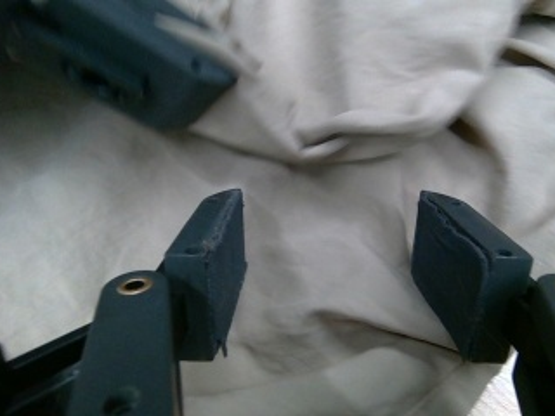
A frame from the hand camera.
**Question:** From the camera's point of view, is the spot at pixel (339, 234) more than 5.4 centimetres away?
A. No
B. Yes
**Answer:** B. Yes

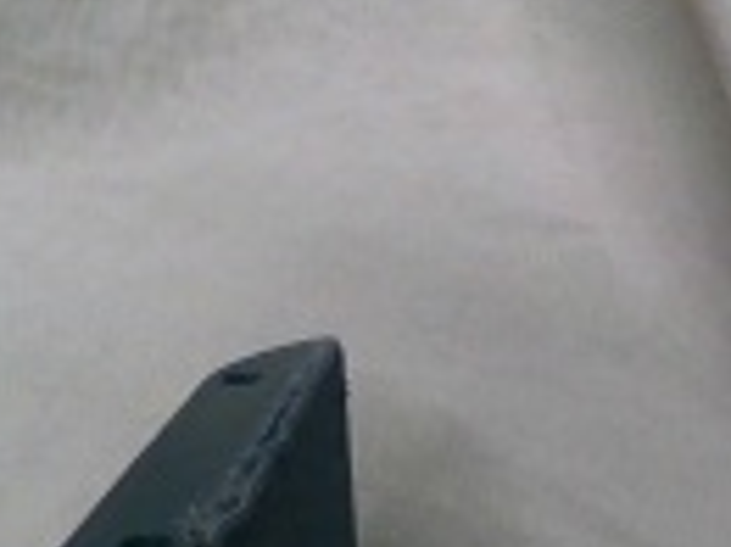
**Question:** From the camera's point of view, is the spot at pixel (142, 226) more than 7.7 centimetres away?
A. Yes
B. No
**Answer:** A. Yes

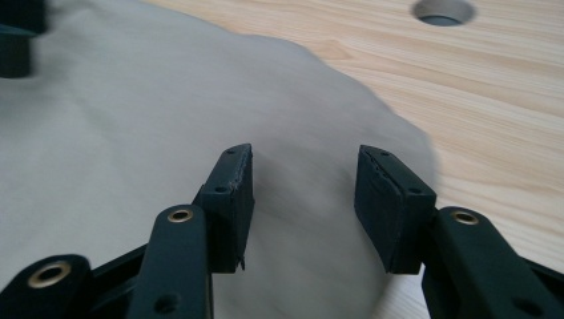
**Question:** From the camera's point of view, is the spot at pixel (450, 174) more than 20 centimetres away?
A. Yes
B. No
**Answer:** B. No

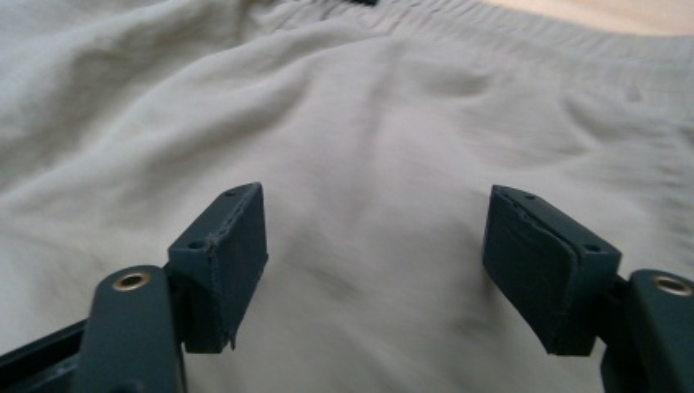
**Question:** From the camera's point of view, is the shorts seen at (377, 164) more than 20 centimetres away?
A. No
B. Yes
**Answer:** A. No

